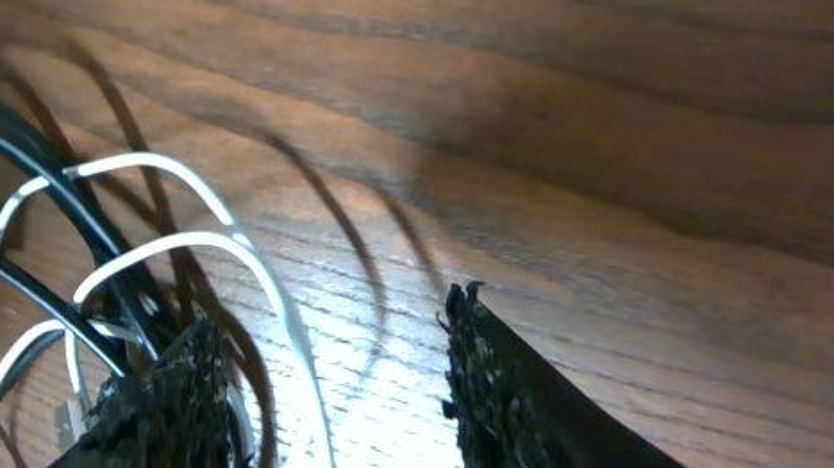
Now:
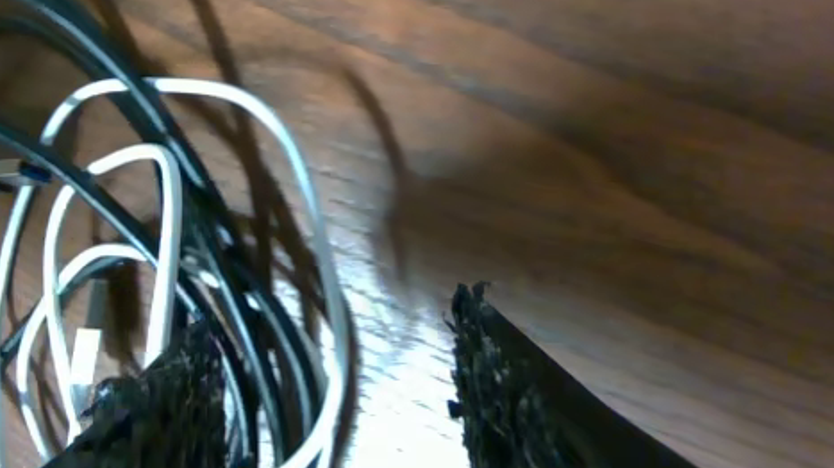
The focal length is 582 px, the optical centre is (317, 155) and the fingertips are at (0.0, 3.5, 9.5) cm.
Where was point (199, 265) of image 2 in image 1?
[130, 332]
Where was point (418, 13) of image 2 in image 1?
[291, 107]
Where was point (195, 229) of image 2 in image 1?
[122, 302]
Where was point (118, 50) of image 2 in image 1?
[53, 148]
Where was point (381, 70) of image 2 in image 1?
[265, 157]
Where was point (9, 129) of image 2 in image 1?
out of view
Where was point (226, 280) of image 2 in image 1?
[152, 343]
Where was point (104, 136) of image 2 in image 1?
[48, 223]
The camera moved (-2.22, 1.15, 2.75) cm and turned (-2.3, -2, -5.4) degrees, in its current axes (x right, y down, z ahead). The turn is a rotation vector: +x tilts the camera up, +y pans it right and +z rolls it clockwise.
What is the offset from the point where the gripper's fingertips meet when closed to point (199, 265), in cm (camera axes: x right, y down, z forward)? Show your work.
In image 1: (130, 332)
Lens distortion: small
With the camera's turn undone = (130, 332) rotated by (2.3, 2, 5.4) degrees = (140, 288)
Shift in x = 140 - 199 = -59 px
Pixels from centre = 140 - 317 = -177 px
Depth = (focal length * move right - pixels from centre * move ahead) / shift = (582 * (-2.22) - (-177) * 2.75) / (-59) = (-1292.04 - (-486.75)) / (-59) = -805.29 / (-59) = 13.6 cm
Right of the camera = (x - centre x) * depth / focal length = (199 - 317) * 13.6 / 582 = -2.8 cm
Down from the camera = (y - centre y) * depth / focal length = (265 - 155) * 13.6 / 582 = 2.6 cm
From the fingertips = (right, down, depth) - fingertips = (-2.8, 2.6, 13.6) - (0.0, 3.5, 9.5) = (-2.8, -0.9, 4.1) cm
Between the fingers? no
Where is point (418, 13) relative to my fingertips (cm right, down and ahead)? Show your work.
In image 1: (291, 107)
Lens distortion: small
With the camera's turn undone = (291, 107) rotated by (2.3, 2, 5.4) degrees = (317, 82)
Shift in x = 317 - 418 = -101 px
Pixels from centre = 317 - 317 = 0 px
Depth = (focal length * move right - pixels from centre * move ahead) / shift = (582 * (-2.22) - 0 * 2.75) / (-101) = (-1292.04 - 0) / (-101) = -1292.04 / (-101) = 12.8 cm
Right of the camera = (x - centre x) * depth / focal length = (418 - 317) * 12.8 / 582 = 2.2 cm
Down from the camera = (y - centre y) * depth / focal length = (13 - 155) * 12.8 / 582 = -3.1 cm
From the fingertips = (right, down, depth) - fingertips = (2.2, -3.1, 12.8) - (0.0, 3.5, 9.5) = (2.2, -6.6, 3.3) cm
Between the fingers? no
